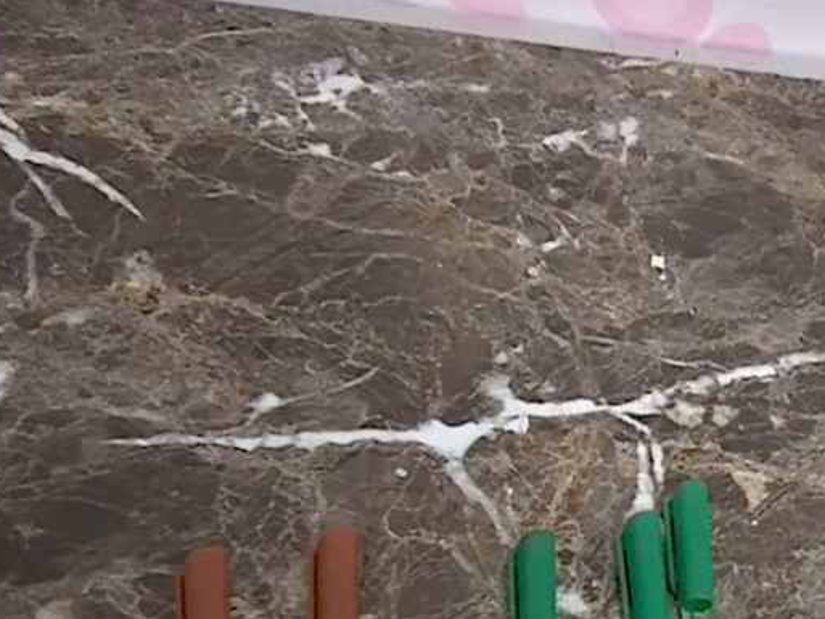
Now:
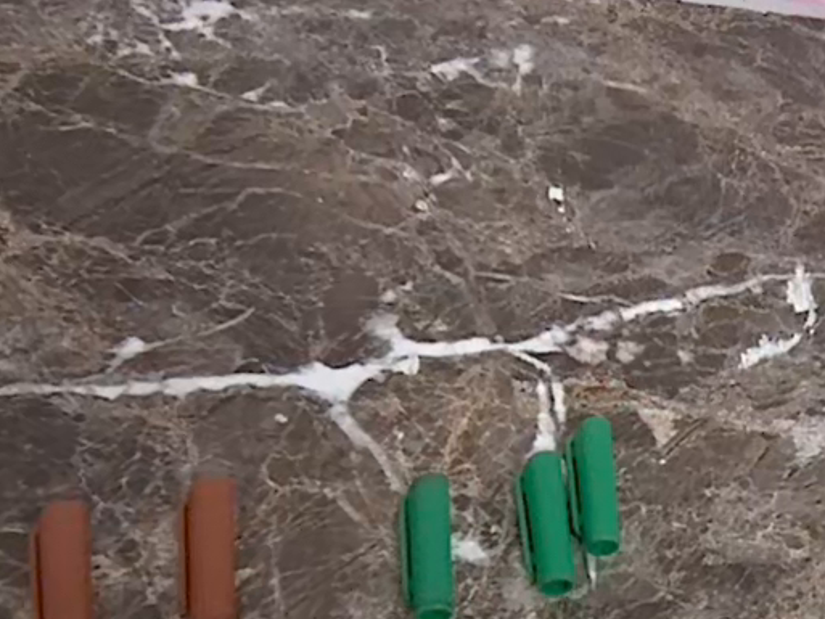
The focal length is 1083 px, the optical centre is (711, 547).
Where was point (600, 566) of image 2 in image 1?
out of view
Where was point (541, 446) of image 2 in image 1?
[640, 505]
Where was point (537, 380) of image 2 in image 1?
[638, 441]
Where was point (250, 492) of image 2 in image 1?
[372, 542]
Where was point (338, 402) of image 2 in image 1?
[453, 458]
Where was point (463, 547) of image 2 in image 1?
[567, 600]
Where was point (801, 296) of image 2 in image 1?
out of view
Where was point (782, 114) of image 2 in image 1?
out of view
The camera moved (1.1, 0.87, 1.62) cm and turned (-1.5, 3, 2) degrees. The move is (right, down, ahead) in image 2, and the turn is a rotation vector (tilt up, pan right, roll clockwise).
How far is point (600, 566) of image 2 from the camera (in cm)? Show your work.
Same point in image 1: out of view, so can't triangulate
Depth by eye ≈ 33.2 cm
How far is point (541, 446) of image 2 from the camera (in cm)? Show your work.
Same point in image 1: (640, 505)
Lens distortion: small
Without the rotation = (640, 505) rotated by (1.5, -3, -2) degrees = (581, 480)
Disparity in x = 581 - 541 = 40 px
Pixels from centre = 581 - 711 = -130 px
Depth = (focal length * move right - pixels from centre * move ahead) / disparity = (1083 * 1.1 - (-130) * 1.62) / 40 = (1191.3 - (-210.6)) / 40 = 1401.9 / 40 = 35.0 cm
